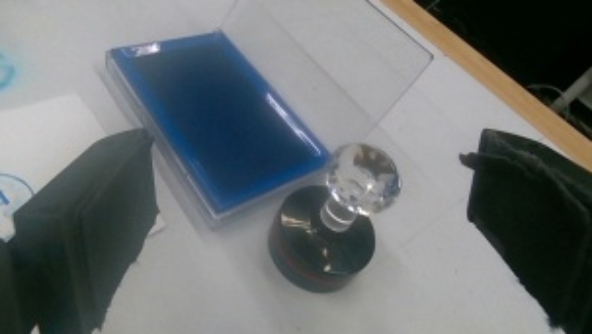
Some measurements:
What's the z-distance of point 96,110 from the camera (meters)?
0.246 meters
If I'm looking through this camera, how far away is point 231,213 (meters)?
0.221 meters
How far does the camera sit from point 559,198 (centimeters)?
7.5 centimeters
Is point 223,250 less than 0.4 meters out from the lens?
yes
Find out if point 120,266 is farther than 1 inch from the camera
yes
